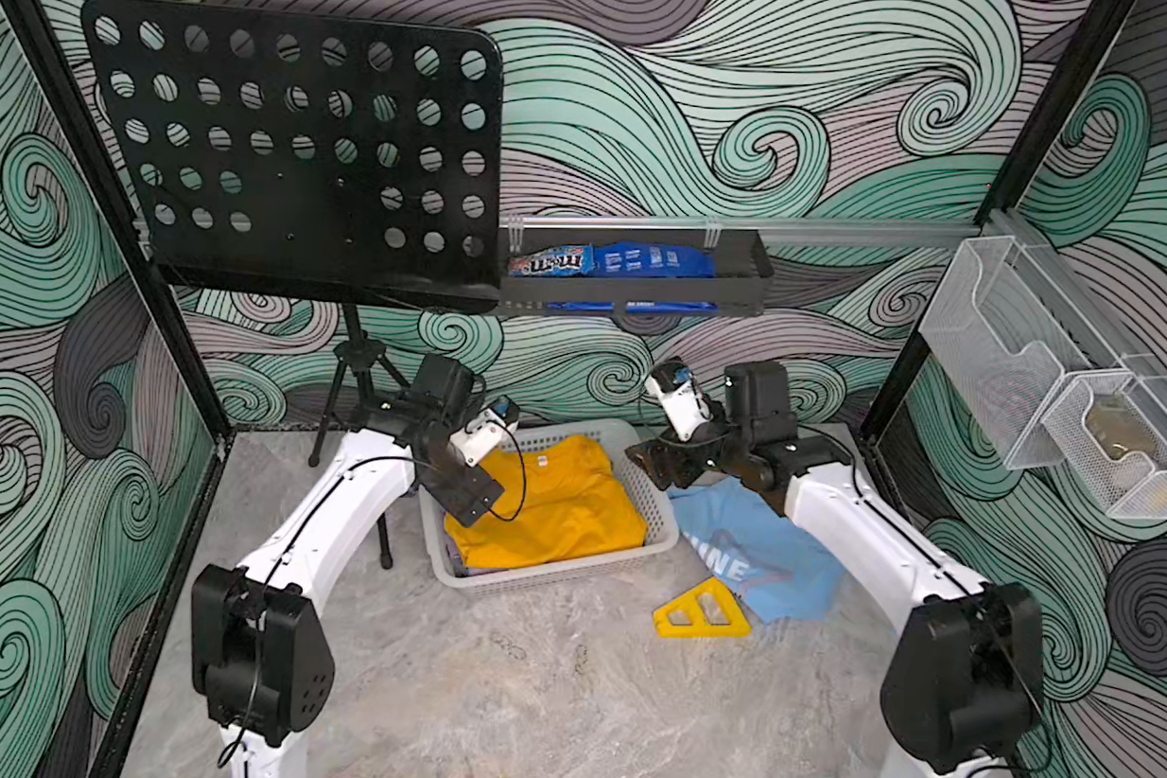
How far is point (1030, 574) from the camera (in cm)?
91.0
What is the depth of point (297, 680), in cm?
50.8
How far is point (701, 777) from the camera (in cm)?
85.3
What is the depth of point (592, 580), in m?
1.021
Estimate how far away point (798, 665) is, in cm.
94.9
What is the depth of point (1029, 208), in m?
0.901
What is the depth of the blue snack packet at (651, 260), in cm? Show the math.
Edges: (586, 260), (716, 260)
True size ≈ 18.6 cm
Apparent size = 716 − 586 = 130 px
Focal length ≈ 690 px
Distance from the camera = focal length × true size / apparent size = 690 × 18.6 / 130 = 98.7 cm
